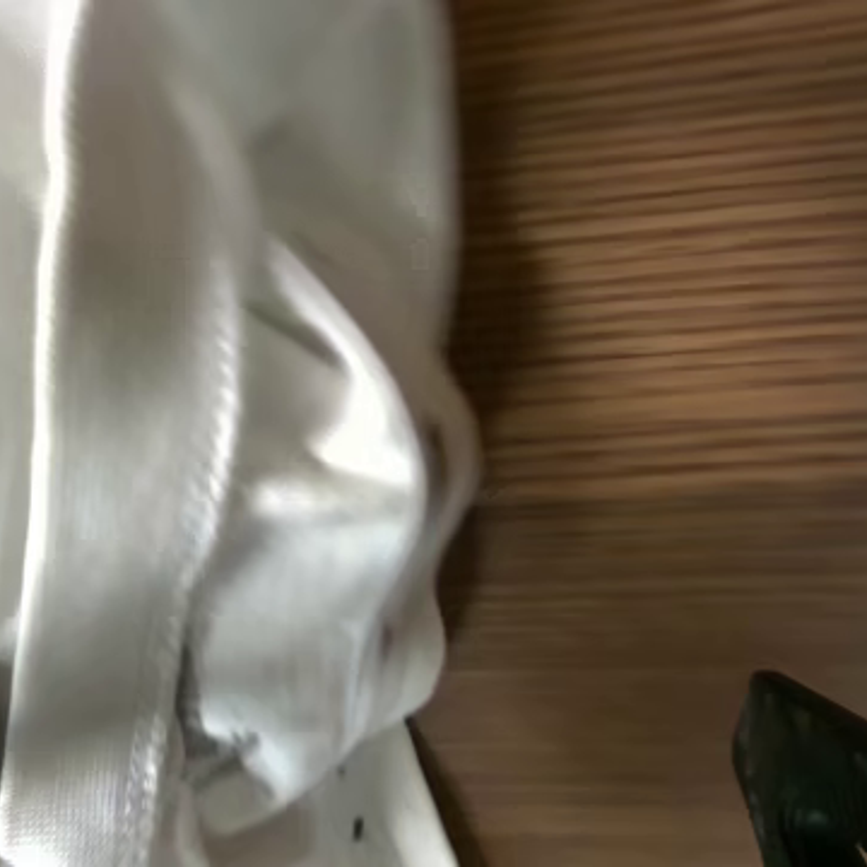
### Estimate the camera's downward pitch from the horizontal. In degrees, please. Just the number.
72

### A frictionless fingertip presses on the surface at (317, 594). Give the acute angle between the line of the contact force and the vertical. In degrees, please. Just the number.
15

